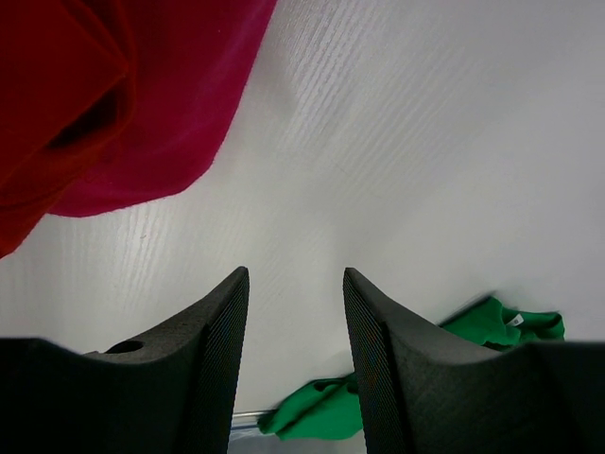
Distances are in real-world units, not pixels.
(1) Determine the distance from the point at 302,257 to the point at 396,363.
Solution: 172 mm
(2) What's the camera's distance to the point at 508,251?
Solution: 291 mm
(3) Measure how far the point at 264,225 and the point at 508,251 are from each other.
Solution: 202 mm
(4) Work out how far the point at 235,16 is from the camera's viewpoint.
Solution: 92 mm
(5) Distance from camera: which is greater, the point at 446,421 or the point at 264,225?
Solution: the point at 264,225
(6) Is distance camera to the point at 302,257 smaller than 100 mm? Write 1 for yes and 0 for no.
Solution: 0
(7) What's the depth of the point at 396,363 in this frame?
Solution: 69 mm
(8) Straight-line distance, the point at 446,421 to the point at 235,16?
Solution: 97 mm
